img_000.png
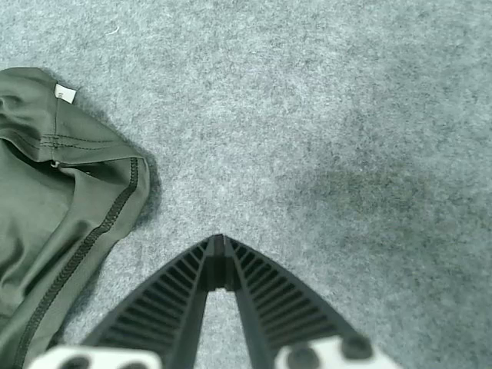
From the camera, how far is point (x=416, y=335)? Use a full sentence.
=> Point (x=416, y=335) has a depth from the camera of 19.8 cm.
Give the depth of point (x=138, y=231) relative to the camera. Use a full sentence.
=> The estimated depth of point (x=138, y=231) from the camera is 23.8 cm.
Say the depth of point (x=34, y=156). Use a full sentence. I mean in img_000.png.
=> The z-distance from the camera to point (x=34, y=156) is 23.3 cm.
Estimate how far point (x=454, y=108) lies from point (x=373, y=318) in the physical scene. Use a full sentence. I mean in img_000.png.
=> A straight line from point (x=373, y=318) to point (x=454, y=108) would be 13.7 cm long.
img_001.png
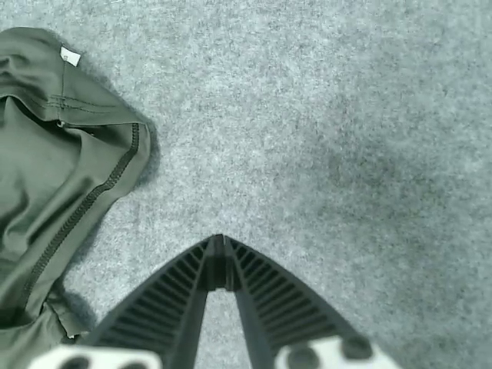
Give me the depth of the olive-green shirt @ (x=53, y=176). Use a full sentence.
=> The scene depth at the olive-green shirt @ (x=53, y=176) is 24.0 cm.
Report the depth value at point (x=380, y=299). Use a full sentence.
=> The distance between the lens and point (x=380, y=299) is 23.3 cm.
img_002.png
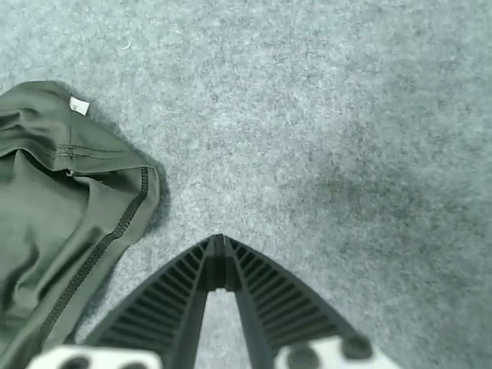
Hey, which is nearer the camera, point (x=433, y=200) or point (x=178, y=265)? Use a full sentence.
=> Checking point (x=433, y=200) against point (x=178, y=265), the one with less depth is point (x=178, y=265).
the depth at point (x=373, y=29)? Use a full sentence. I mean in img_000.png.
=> The image puts point (x=373, y=29) at a depth of 23.5 cm.
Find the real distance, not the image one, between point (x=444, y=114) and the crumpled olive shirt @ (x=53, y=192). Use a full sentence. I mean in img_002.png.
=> Measured in 3D, the distance from point (x=444, y=114) to the crumpled olive shirt @ (x=53, y=192) is 26.3 cm.
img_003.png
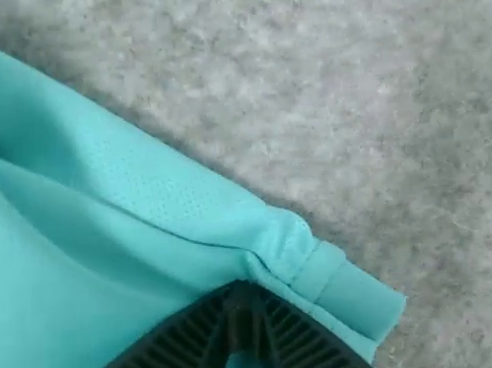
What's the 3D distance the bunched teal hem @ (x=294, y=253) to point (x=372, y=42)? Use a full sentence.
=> In the real scene, the bunched teal hem @ (x=294, y=253) and point (x=372, y=42) are separated by 6.2 cm, point to point.
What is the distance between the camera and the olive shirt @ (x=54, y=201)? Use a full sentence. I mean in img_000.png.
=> The olive shirt @ (x=54, y=201) sits 21.9 cm from the camera.
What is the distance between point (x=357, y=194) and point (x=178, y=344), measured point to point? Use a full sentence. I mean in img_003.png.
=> The straight-line distance between point (x=357, y=194) and point (x=178, y=344) is 6.4 cm.
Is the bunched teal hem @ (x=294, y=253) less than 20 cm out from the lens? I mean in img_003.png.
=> Yes.
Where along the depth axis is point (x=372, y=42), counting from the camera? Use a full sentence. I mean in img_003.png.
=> The distance between the camera and point (x=372, y=42) comes out to 12.2 cm.
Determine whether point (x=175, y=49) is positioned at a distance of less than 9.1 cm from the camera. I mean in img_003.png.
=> No.
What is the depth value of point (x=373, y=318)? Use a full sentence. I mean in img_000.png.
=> The camera is separated from point (x=373, y=318) by 20.4 cm.
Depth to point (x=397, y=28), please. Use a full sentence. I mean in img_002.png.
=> From where the picture was taken, point (x=397, y=28) is about 24.7 cm away.
